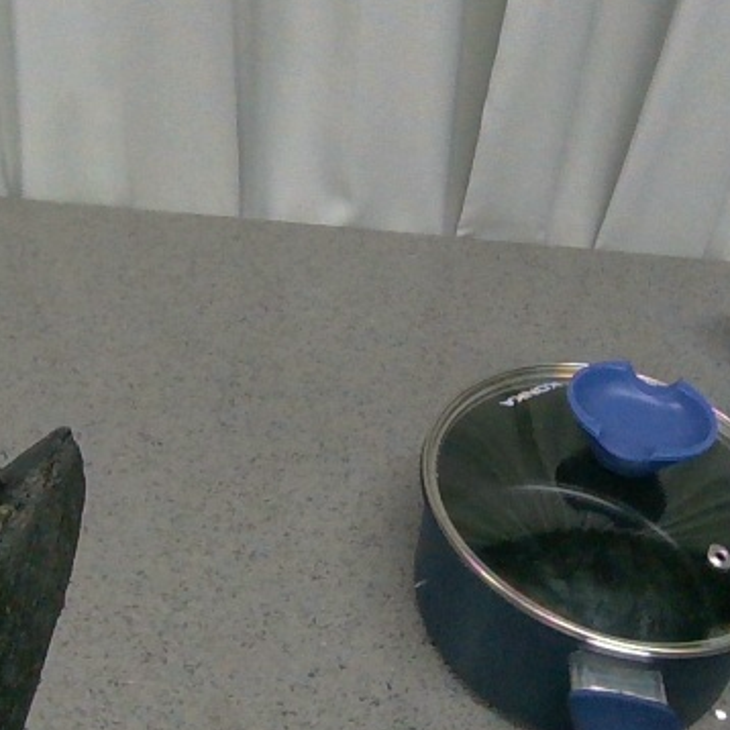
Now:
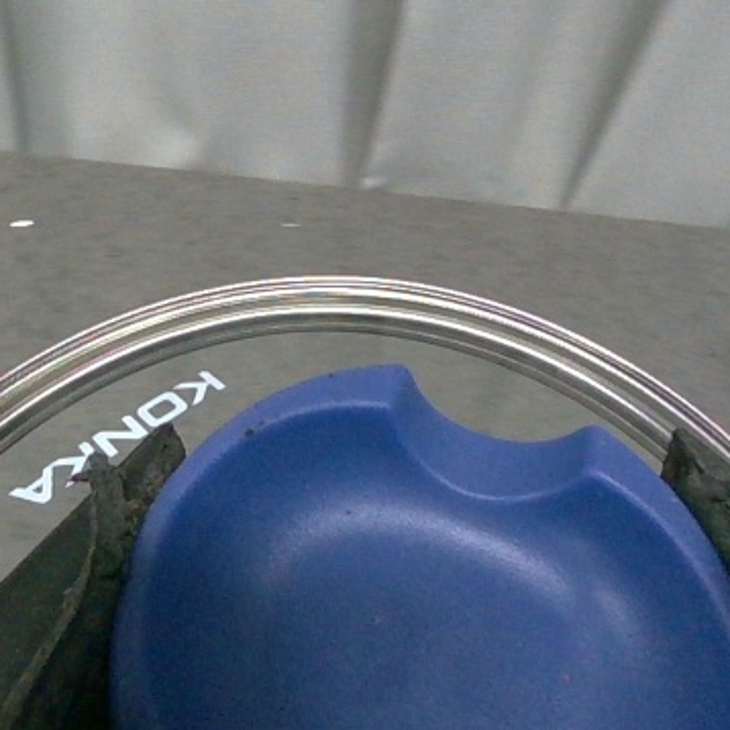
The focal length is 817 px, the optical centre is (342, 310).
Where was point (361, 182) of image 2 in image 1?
[457, 232]
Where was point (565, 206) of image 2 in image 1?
[591, 244]
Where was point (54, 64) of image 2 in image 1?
[266, 162]
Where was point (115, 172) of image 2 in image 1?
[301, 227]
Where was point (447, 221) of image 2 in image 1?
[513, 253]
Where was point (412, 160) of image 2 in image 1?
[489, 215]
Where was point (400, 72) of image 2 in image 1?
[480, 160]
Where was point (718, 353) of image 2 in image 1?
[689, 326]
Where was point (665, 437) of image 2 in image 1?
on the gripper
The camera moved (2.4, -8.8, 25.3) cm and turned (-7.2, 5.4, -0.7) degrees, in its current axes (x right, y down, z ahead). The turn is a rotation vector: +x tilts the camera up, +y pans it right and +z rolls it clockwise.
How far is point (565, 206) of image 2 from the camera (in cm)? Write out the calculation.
Match in image 1: (591, 244)
Lens distortion: small
Corrected for the turn = (591, 244) rotated by (7.2, -5.4, 0.7) degrees = (514, 144)
Disparity in y = 144 - 206 = -62 px
Pixels from centre = 144 - 310 = -166 px
Depth = (focal length * move down - pixels from centre * move ahead) / disparity = (817 * (-8.8) - (-166) * 25.3) / (-62) = (-7189.6 - (-4199.8)) / (-62) = -2989.8 / (-62) = 48.2 cm
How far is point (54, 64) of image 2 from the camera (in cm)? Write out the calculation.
Match in image 1: (266, 162)
Lens distortion: small
Corrected for the turn = (266, 162) rotated by (7.2, -5.4, 0.7) degrees = (186, 49)
Disparity in x = 186 - 54 = 132 px
Pixels from centre = 186 - 342 = -156 px
Depth = (focal length * move right - pixels from centre * move ahead) / disparity = (817 * 2.4 - (-156) * 25.3) / 132 = (1960.8 - (-3946.8)) / 132 = 5907.6 / 132 = 44.8 cm
